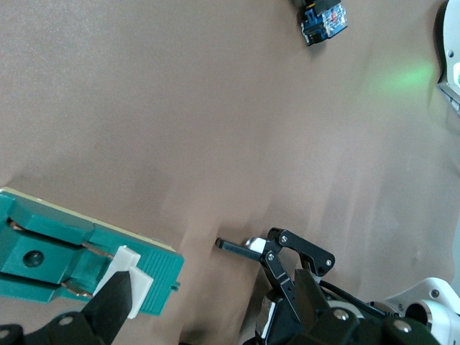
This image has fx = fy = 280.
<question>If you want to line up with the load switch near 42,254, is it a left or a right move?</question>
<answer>left</answer>
